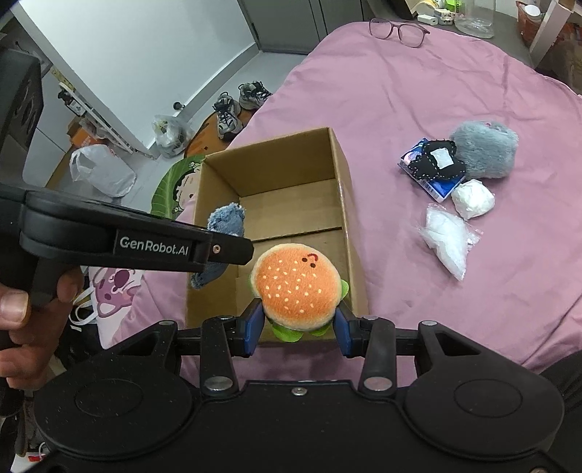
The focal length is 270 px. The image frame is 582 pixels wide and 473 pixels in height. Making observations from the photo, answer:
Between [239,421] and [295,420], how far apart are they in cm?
1.1

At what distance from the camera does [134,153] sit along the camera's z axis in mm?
1286

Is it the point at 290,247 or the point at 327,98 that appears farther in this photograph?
the point at 327,98

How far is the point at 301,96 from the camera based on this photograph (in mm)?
427

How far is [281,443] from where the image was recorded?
0.131 ft

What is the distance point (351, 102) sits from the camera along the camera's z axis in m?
0.395

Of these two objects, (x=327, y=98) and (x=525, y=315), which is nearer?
(x=525, y=315)

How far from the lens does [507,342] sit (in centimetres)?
21.0

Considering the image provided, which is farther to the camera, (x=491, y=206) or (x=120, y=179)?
(x=120, y=179)

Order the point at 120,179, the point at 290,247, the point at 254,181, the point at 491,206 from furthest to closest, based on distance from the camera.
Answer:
1. the point at 120,179
2. the point at 254,181
3. the point at 491,206
4. the point at 290,247

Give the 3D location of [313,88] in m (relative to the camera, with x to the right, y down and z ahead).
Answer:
(0.025, -0.268, 0.428)

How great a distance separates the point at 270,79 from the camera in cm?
125.2

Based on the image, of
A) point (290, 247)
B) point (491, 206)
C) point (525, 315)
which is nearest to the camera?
point (290, 247)

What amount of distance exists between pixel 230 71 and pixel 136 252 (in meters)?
1.604

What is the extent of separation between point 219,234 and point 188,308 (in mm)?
121

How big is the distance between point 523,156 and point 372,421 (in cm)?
42.3

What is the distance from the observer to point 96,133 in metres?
1.281

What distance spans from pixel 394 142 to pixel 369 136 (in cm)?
3.9

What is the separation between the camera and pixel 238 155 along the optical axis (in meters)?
0.297

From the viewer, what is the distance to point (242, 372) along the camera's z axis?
288 millimetres

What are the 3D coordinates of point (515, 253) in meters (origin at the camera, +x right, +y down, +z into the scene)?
(0.254, 0.015, 0.242)

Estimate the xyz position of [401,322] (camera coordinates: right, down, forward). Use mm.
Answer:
(108, 87, 263)

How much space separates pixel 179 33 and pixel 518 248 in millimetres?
1505
